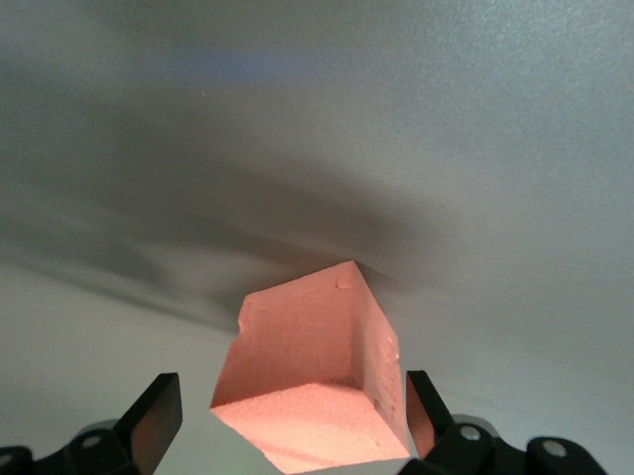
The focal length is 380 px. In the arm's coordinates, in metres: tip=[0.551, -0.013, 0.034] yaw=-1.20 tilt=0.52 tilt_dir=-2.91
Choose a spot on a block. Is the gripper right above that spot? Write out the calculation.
Block: pixel (309, 388)
Where the gripper would land: (294, 378)
Error right in the picture ≈ 0.009 m
Error up in the picture ≈ 0.028 m (measured parallel to the ground, though from here the point appears below the landing spot)
Picture right, in the arm's axes = (cos(yaw), sin(yaw)) = (cos(-1.20), sin(-1.20)) = (0.362, -0.932)
Picture up, in the arm's axes = (-sin(yaw), cos(yaw)) = (0.932, 0.362)
Move = error right × picture right + error up × picture up = 0.009 × (0.362, -0.932) + 0.028 × (0.932, 0.362) = (0.029, 0.002) m
Goal = tip + move = (0.551, -0.013) + (0.029, 0.002) = (0.580, -0.011) m
Distance to move = √(0.029² + 0.002²) = 0.029 m
Lined up (within 0.02 m)? 0.029 ≥ 0.02, so no
